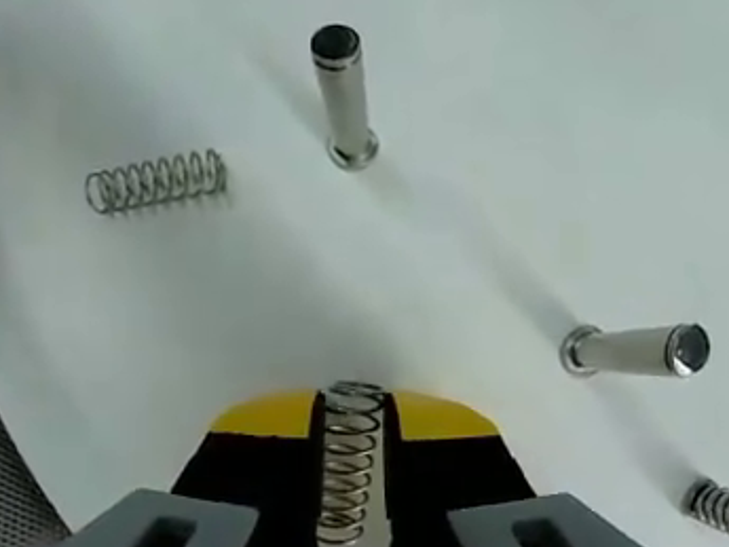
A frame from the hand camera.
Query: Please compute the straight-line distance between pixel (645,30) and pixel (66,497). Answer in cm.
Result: 30.2 cm
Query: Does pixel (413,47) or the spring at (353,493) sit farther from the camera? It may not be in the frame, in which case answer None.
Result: pixel (413,47)
